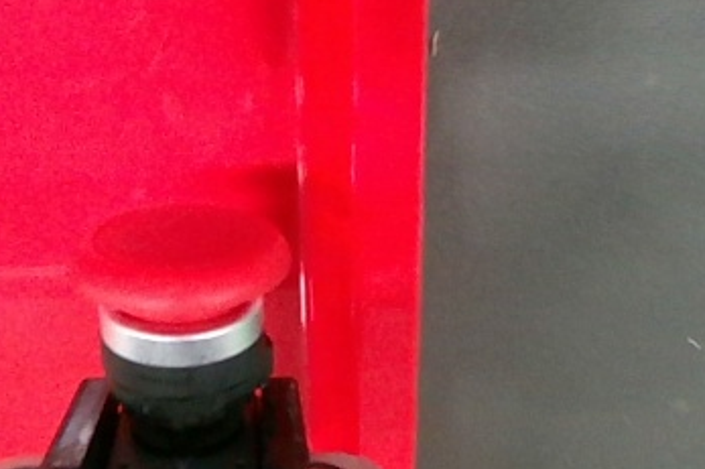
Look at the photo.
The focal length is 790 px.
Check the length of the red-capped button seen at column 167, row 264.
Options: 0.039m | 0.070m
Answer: 0.039m
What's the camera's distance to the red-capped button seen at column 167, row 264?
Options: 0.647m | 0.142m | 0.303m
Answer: 0.142m
